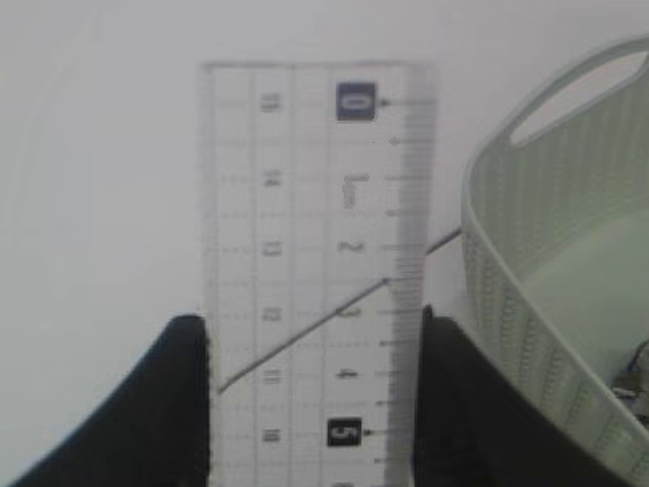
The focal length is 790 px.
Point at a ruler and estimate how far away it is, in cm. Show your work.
Location: (317, 156)
Edge pixels: (209, 320), (420, 320)
Size in the image = 420 - 209 = 211 px
Physical size ≈ 3.0 cm
Depth = focal length * physical size / size in the image = 790 * 3.0 / 211 = 11.2 cm
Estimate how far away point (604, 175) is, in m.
0.328
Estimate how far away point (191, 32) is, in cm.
44.1
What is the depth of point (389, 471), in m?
0.120
